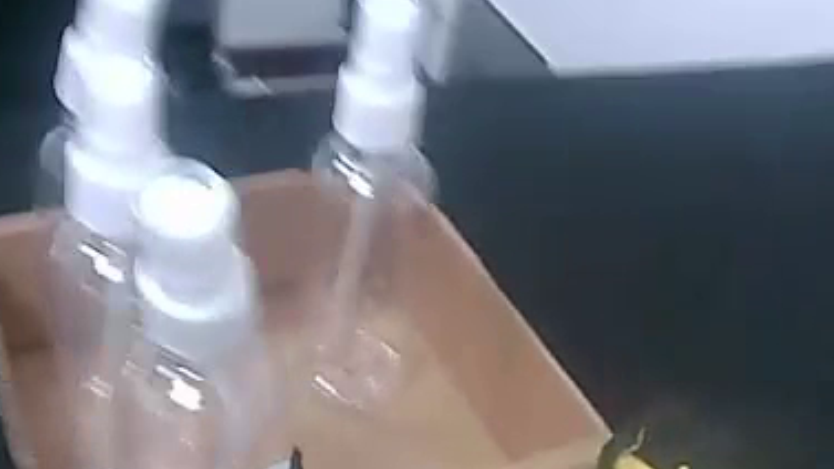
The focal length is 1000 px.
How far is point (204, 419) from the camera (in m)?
0.232
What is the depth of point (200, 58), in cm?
82.3
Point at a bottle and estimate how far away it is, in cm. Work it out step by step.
Position in the image: (370, 167)
Opposite edges: (319, 197), (428, 197)
Size in the image = 428 - 319 = 109 px
Physical size: about 3.4 cm
Distance from the camera = focal length * physical size / size in the image = 1000 * 3.4 / 109 = 31.2 cm
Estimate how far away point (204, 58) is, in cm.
82.6
